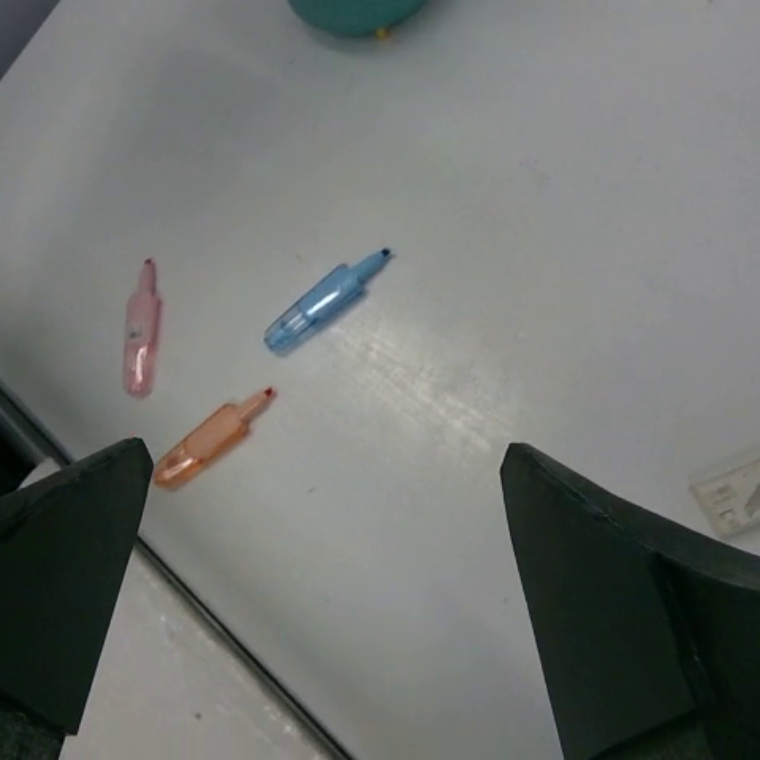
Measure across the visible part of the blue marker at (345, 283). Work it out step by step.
Actual size ≈ 11.3 cm
Edge pixels: (270, 346), (388, 248)
Size in pixels = √((388 − 270)² + (346 − 248)²) = 153 px
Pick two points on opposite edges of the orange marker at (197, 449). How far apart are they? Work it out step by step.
Actual size ≈ 11.4 cm
Edge pixels: (155, 483), (273, 389)
Size in pixels = √((273 − 155)² + (483 − 389)²) = 151 px
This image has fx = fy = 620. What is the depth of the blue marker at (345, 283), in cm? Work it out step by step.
Distance = focal length × actual size / size in pixels = 620 × 11.3 / 153 = 45.8 cm
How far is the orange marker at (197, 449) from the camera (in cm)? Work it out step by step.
Distance = focal length × actual size / size in pixels = 620 × 11.4 / 151 = 46.8 cm
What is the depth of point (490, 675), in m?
0.371
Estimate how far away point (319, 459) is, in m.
0.439
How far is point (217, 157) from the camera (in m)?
0.531
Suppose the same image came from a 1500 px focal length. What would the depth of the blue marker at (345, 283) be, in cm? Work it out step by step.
Distance = focal length × actual size / size in pixels = 1500 × 11.3 / 153 = 110.8 cm
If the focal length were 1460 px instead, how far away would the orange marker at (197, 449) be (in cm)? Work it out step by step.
Distance = focal length × actual size / size in pixels = 1460 × 11.4 / 151 = 110.2 cm
